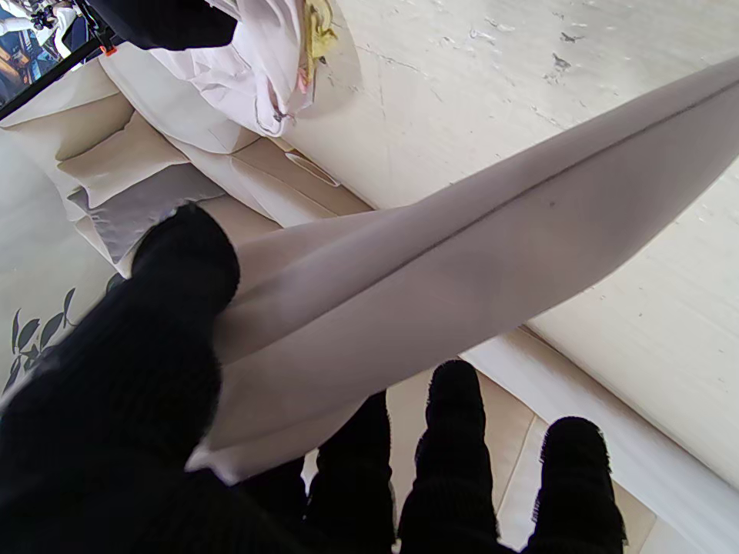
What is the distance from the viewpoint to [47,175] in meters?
0.800

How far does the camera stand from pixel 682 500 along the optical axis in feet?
1.244

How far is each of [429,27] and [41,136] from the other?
33.90 inches

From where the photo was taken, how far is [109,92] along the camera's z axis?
0.850m

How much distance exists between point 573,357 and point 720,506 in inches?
6.79

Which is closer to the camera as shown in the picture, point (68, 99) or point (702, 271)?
point (702, 271)

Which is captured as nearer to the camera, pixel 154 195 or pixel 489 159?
pixel 489 159

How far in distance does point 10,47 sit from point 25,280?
140.24 inches

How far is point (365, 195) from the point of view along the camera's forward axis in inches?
23.63

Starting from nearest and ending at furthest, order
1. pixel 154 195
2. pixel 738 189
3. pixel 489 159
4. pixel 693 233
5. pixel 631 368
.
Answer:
pixel 738 189 → pixel 693 233 → pixel 489 159 → pixel 631 368 → pixel 154 195

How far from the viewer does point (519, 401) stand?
43.6 centimetres

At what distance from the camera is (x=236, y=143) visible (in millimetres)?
768

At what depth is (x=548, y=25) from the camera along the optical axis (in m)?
0.196

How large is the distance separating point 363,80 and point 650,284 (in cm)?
27.5

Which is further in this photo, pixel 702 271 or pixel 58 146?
pixel 58 146

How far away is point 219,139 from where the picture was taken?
2.593 ft

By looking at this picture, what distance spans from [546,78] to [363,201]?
1.363ft

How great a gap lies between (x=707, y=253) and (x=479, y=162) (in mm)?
159

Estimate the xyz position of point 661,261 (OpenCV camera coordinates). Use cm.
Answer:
(17.2, -0.9, 25.0)

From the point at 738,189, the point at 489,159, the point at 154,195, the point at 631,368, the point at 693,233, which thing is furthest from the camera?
the point at 154,195

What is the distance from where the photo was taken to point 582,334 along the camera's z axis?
0.395 metres

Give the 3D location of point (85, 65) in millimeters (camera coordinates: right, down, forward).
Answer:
(-554, -412, 808)

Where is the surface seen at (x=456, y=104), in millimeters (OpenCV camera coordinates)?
(60, -119, 293)
